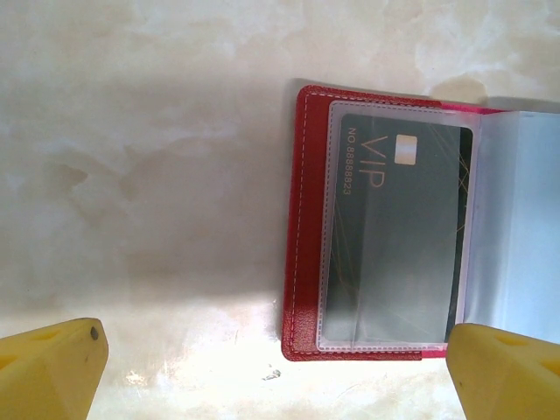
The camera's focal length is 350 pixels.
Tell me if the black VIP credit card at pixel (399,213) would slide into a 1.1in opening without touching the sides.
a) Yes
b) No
b
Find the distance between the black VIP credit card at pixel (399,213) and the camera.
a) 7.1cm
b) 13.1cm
b
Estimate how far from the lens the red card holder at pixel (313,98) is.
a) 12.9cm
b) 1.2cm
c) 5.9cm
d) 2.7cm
a
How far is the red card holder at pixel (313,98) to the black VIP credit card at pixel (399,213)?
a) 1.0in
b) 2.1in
b
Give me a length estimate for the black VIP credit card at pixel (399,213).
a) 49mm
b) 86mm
b
